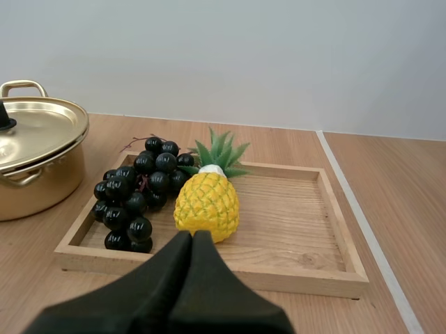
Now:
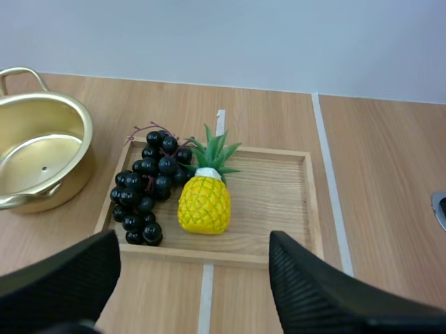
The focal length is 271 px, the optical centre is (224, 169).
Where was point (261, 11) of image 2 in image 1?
[263, 45]
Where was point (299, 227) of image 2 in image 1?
[324, 242]
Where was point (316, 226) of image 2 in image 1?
[346, 235]
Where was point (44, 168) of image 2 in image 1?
hidden
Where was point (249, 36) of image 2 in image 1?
[252, 70]
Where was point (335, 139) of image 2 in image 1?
[348, 165]
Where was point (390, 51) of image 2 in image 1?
[387, 84]
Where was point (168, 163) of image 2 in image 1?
[167, 159]
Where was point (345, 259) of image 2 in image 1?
[391, 282]
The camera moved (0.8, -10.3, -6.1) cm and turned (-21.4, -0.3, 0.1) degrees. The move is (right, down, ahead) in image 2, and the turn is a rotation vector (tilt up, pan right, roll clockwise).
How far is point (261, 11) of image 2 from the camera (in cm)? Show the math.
Same point in image 1: (263, 45)
Lens distortion: small
With the camera's turn undone = (263, 45) rotated by (21.4, 0.3, -0.1) degrees = (276, -112)
Shift in y = -112 - 11 = -123 px
Pixels from centre = -112 - 169 = -281 px
Depth = (focal length · move down - pixels from centre · move ahead) / shift = (271 · (-10.3) - (-281) · (-6.1)) / (-123) = (-2791.3 - 1714.1) / (-123) = -4505.4 / (-123) = 36.6 cm
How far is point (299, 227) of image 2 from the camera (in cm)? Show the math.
Same point in image 1: (324, 242)
Lens distortion: small
With the camera's turn undone = (324, 242) rotated by (21.4, 0.3, -0.1) degrees = (323, 139)
Shift in y = 139 - 227 = -88 px
Pixels from centre = 139 - 169 = -30 px
Depth = (focal length · move down - pixels from centre · move ahead) / shift = (271 · (-10.3) - (-30) · (-6.1)) / (-88) = (-2791.3 - 183) / (-88) = -2974.3 / (-88) = 33.8 cm
